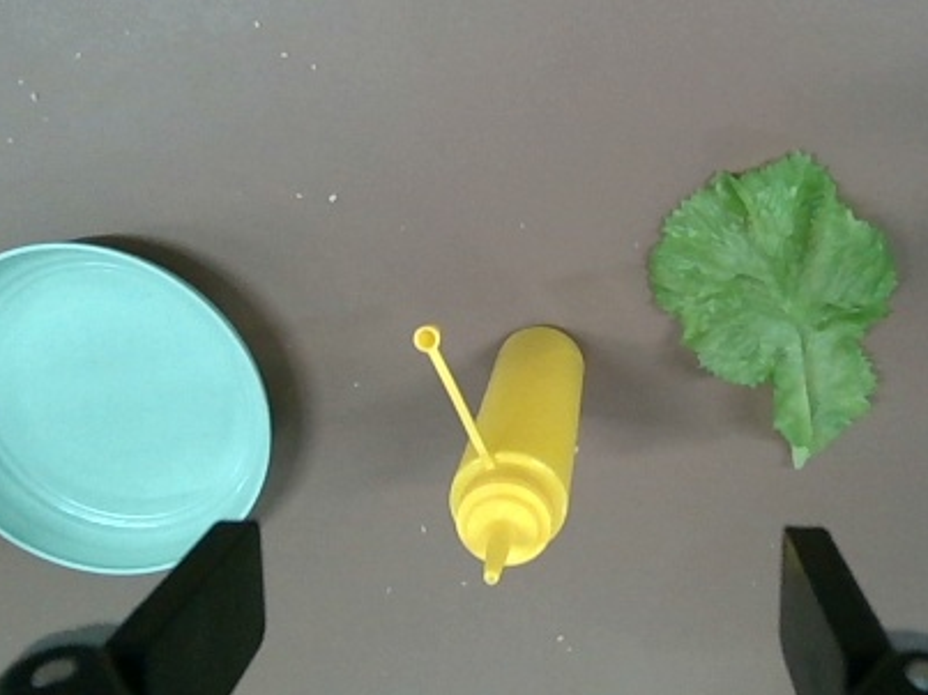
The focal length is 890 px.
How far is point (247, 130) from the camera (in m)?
0.463
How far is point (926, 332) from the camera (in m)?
0.473
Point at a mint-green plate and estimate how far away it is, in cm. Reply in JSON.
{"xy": [93, 415], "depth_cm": 50.5}
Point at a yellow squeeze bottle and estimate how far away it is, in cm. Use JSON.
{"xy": [514, 477], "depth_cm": 34.3}
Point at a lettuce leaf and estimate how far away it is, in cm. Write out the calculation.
Location: (774, 281)
Opposite edges: (699, 191), (871, 392)
Size in pixels = sqrt((871 - 699)^2 + (392 - 191)^2) = 265 px
Physical size ≈ 14.3 cm
Distance = focal length * physical size / size in pixels = 890 * 14.3 / 265 = 48.0 cm
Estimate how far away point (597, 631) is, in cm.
53.2
